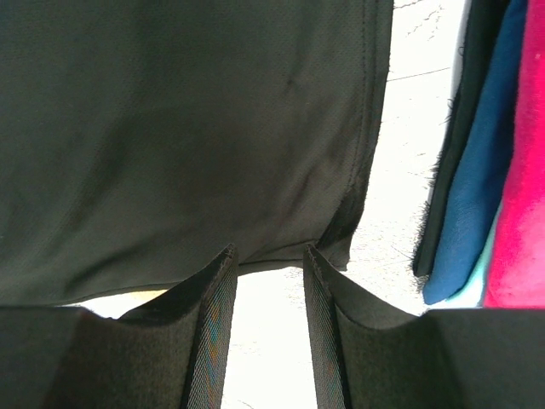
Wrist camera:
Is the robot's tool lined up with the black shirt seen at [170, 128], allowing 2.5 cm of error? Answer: No.
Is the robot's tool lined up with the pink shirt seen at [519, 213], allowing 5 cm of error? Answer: No.
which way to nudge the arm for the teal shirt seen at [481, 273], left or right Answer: Right.
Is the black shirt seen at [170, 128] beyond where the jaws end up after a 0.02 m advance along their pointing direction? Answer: Yes.
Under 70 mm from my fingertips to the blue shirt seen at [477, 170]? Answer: No.
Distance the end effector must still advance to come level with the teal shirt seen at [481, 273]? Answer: 1.6 cm.
